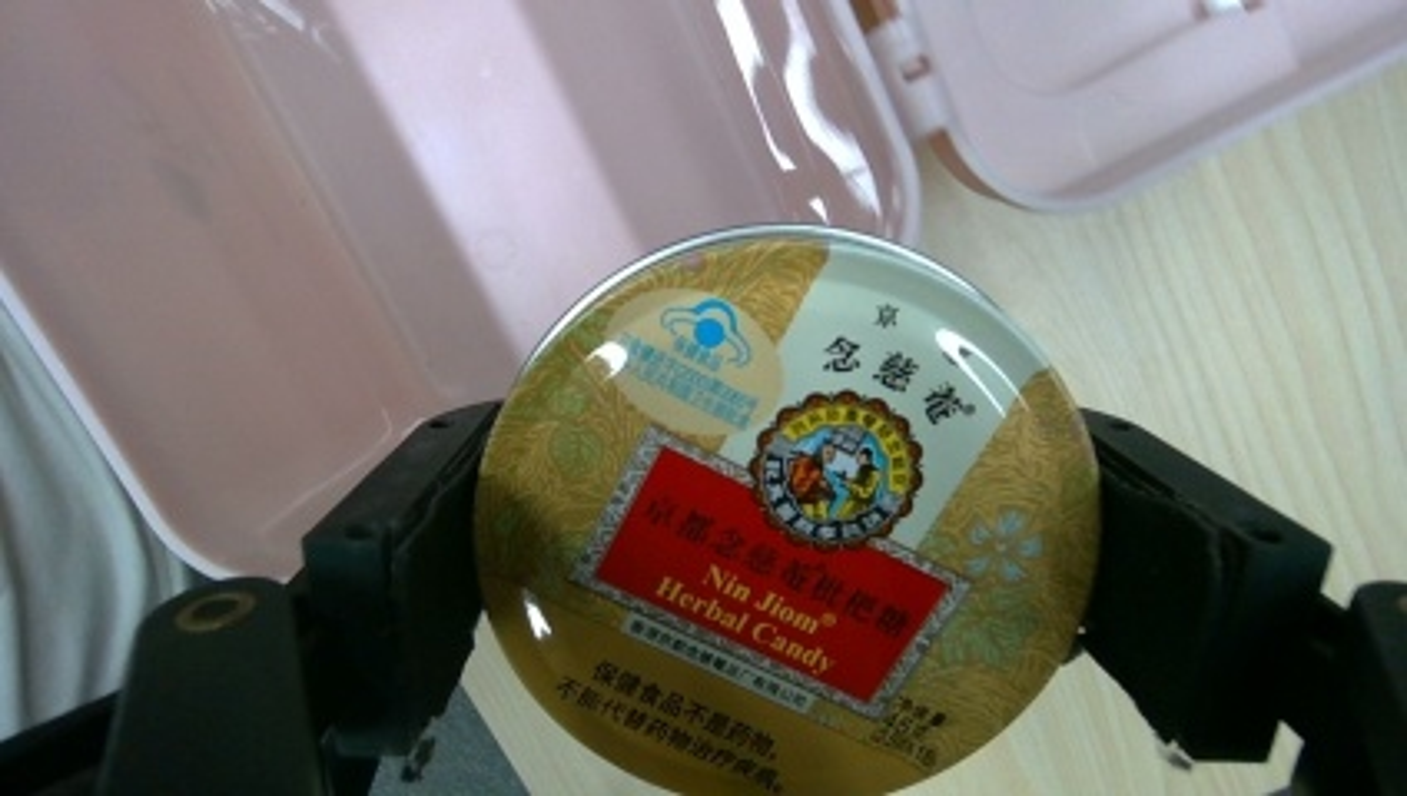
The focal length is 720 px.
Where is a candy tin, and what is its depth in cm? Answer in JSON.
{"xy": [788, 499], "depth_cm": 6.8}
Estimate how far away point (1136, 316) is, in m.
0.260
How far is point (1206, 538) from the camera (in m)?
0.061
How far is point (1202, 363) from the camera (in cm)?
26.3
